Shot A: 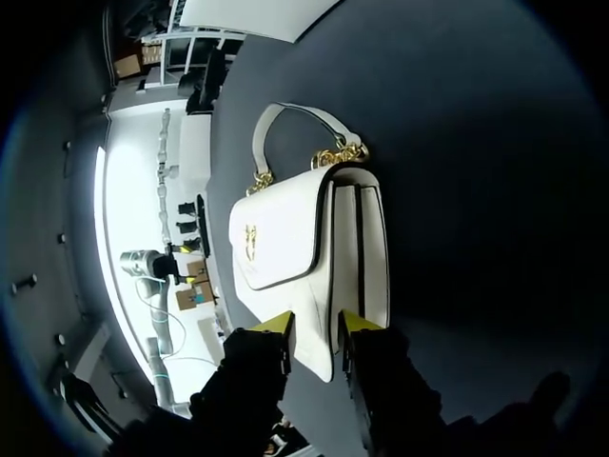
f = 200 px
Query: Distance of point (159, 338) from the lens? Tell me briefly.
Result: 0.671 m, roughly.
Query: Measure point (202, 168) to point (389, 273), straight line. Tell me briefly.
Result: Somewhere around 0.850 m.
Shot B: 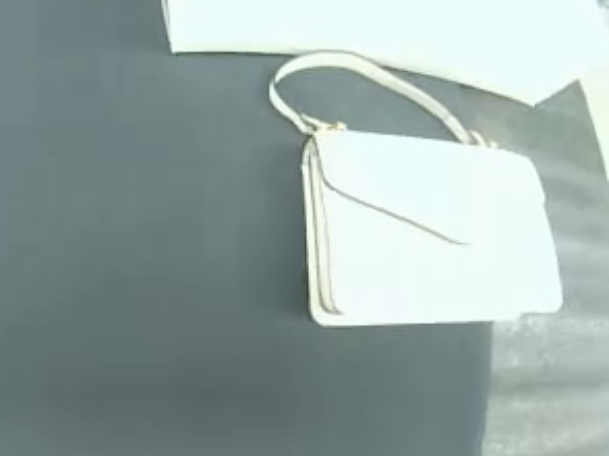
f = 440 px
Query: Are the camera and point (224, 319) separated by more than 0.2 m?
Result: yes
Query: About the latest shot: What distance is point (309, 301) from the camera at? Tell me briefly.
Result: Close to 0.316 m.
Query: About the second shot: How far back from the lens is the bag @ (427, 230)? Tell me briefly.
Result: Close to 0.288 m.
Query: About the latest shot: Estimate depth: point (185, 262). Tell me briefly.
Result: Maybe 0.310 m.
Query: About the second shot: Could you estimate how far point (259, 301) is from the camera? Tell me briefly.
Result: Depth: 0.314 m.
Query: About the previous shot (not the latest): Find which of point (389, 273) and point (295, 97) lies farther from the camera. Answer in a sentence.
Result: Point (295, 97) is further.
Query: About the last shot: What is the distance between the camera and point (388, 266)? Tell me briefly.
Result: Somewhere near 0.274 m.
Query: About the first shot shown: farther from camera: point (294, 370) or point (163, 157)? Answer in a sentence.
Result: Point (163, 157) is farther.
